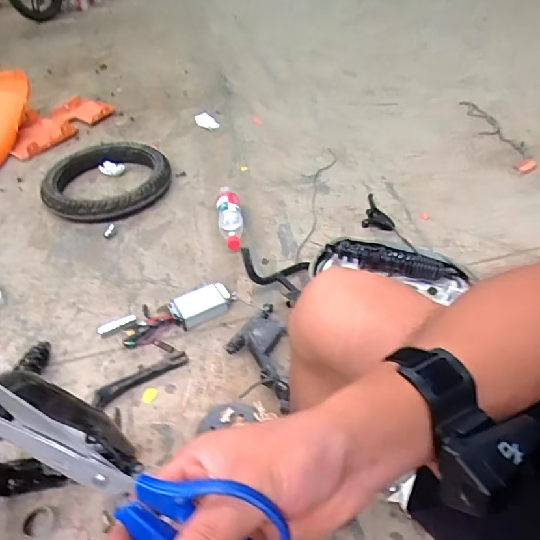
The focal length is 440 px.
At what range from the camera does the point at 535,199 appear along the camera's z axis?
116.0 centimetres

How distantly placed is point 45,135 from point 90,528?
1227mm

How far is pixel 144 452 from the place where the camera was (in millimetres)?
759

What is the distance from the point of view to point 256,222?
1151 millimetres

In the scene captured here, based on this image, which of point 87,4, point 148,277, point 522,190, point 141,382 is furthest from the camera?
point 87,4

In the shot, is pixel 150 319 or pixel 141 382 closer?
pixel 141 382

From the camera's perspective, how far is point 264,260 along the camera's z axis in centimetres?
107.4

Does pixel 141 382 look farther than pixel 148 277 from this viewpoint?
No

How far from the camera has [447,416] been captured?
0.26 m

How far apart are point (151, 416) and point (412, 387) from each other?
2.136ft

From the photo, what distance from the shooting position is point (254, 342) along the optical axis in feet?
2.86

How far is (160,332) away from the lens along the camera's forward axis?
3.024 ft

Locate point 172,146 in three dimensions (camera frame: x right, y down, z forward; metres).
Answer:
(-0.301, -0.379, 1.354)

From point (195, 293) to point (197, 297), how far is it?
0.01 meters

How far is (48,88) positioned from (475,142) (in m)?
1.60

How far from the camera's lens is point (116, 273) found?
1049 millimetres

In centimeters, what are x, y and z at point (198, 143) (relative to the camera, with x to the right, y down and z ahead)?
(-22.4, -39.5, 137.5)

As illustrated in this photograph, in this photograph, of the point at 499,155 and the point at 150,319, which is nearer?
the point at 150,319

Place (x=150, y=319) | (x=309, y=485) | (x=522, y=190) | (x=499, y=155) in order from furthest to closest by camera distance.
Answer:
1. (x=499, y=155)
2. (x=522, y=190)
3. (x=150, y=319)
4. (x=309, y=485)

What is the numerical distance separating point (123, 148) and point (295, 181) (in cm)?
51.3

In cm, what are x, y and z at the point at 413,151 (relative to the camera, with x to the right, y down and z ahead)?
(43.1, -35.5, 132.3)

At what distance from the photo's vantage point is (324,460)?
22.1 cm

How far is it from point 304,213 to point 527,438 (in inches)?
37.26
